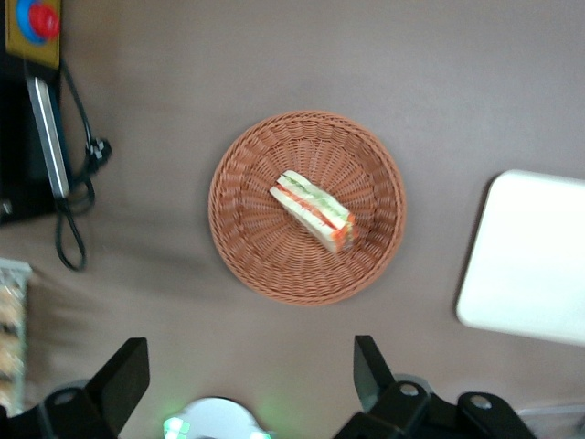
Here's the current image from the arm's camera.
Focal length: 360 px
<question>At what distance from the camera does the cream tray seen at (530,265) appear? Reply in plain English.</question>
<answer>The estimated depth of the cream tray seen at (530,265) from the camera is 58.9 cm.</answer>
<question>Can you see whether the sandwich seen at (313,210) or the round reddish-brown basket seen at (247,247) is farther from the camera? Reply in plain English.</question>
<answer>Depth comparison of the sandwich seen at (313,210) and the round reddish-brown basket seen at (247,247): the farther is the round reddish-brown basket.</answer>
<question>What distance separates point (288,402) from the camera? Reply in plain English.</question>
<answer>Point (288,402) lies at roughly 65.9 cm from the camera.</answer>
